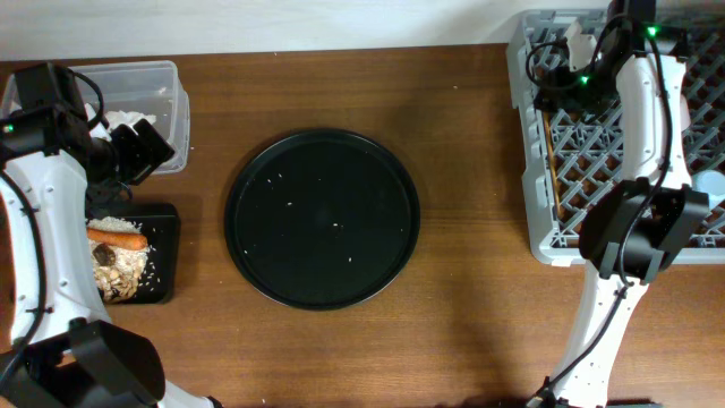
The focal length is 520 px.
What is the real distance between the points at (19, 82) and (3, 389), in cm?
32.9
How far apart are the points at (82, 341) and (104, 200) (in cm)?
30.8
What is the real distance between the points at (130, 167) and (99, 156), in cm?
7.3
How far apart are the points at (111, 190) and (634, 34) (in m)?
0.688
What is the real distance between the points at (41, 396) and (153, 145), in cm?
36.2
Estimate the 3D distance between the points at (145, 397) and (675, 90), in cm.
65.3
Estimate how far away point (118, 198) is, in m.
0.758
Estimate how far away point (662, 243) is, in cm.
59.0
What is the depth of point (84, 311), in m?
0.424
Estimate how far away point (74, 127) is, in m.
0.520
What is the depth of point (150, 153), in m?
0.673
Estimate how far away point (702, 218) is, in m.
0.547
